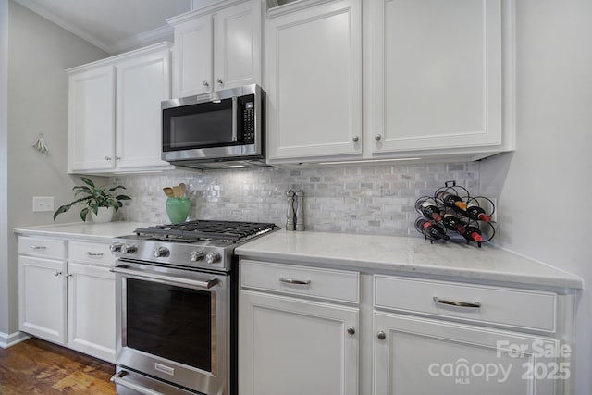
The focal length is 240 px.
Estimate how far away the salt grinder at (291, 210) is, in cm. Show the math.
Edge pixels: (292, 189), (291, 231)
Actual size ~ 30.6 cm
Size in the image = sqrt((292 - 291)**2 + (231 - 189)**2) = 42 px
Distance from the camera = focal length * actual size / size in the image = 240 * 30.6 / 42 = 174.9 cm
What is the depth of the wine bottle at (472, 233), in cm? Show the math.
Edge pixels: (462, 235), (482, 235)
Actual size ~ 9.7 cm
Size in the image = 482 - 462 = 20 px
Distance from the camera = focal length * actual size / size in the image = 240 * 9.7 / 20 = 116.4 cm
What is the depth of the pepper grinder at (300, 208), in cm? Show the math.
Edge pixels: (300, 190), (300, 231)
Actual size ~ 30.0 cm
Size in the image = 231 - 190 = 41 px
Distance from the camera = focal length * actual size / size in the image = 240 * 30.0 / 41 = 175.6 cm
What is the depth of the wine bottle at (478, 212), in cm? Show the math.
Edge pixels: (465, 211), (491, 215)
Actual size ~ 13.2 cm
Size in the image = sqrt((491 - 465)**2 + (215 - 211)**2) = 26 px
Distance from the camera = focal length * actual size / size in the image = 240 * 13.2 / 26 = 121.8 cm
